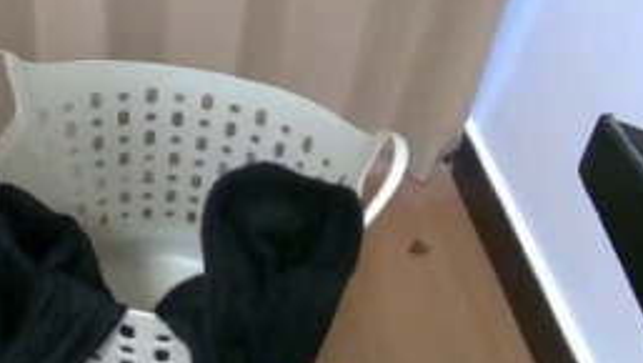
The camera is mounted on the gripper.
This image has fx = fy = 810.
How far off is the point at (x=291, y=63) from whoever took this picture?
1158 millimeters
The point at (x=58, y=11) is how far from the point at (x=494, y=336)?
741 millimeters
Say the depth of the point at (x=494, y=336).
1176 millimeters
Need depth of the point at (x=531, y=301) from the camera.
1157 millimeters
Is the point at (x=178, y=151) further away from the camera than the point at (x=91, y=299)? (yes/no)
yes
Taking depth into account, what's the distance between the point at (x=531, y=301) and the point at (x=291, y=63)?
468 millimeters
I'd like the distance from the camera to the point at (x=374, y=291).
1192 millimeters
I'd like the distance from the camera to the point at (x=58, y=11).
1019 millimeters
